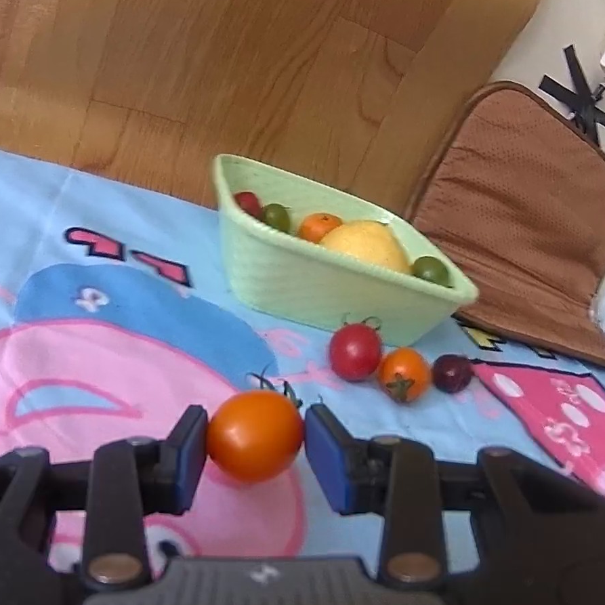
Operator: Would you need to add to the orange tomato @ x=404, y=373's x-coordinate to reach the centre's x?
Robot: No
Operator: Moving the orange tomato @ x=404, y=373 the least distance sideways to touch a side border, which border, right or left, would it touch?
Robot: Right
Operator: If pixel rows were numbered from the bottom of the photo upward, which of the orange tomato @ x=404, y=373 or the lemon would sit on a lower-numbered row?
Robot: The orange tomato
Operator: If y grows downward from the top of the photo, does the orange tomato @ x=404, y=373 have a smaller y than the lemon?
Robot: No
